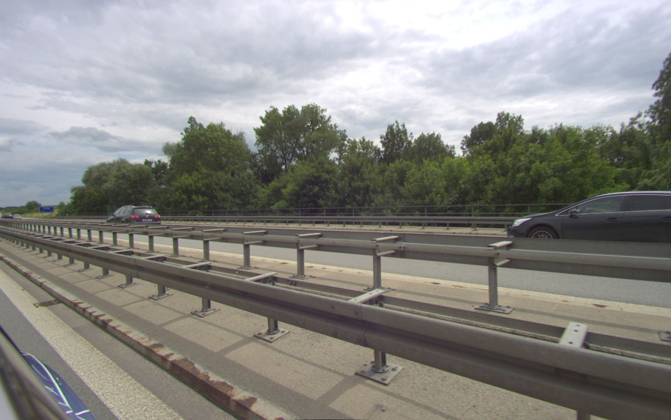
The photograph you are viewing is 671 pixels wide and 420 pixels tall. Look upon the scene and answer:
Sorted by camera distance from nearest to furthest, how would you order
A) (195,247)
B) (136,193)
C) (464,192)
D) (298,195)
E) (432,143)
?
(195,247), (464,192), (298,195), (432,143), (136,193)

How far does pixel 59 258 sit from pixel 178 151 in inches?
2404

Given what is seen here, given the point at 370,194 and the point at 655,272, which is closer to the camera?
the point at 655,272

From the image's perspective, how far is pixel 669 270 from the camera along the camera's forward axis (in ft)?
9.12

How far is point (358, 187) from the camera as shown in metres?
32.3

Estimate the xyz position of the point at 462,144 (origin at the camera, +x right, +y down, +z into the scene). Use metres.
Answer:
(24.19, -11.51, 63.73)

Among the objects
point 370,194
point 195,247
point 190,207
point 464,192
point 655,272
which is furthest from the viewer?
point 190,207

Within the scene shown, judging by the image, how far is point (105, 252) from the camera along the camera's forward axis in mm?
9238

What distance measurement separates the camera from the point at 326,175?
119ft

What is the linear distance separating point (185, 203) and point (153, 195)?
26441 mm

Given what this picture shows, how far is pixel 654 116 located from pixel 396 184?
36.2m

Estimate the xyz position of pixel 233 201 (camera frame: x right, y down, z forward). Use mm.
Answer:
(-15912, -1140, 57362)

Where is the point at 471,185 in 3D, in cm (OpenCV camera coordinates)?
(1187, -189, 2938)

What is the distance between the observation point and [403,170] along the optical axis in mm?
34418

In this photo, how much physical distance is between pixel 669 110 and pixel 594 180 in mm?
25099

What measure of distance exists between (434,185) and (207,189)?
40965mm

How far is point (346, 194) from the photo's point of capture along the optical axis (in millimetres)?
32791

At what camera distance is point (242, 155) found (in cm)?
6588

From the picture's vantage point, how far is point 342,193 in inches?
1298

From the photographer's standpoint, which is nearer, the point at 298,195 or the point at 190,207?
the point at 298,195

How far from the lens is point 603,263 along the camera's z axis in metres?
3.05

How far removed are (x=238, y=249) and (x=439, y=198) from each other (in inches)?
817

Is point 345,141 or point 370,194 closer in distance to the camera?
point 370,194
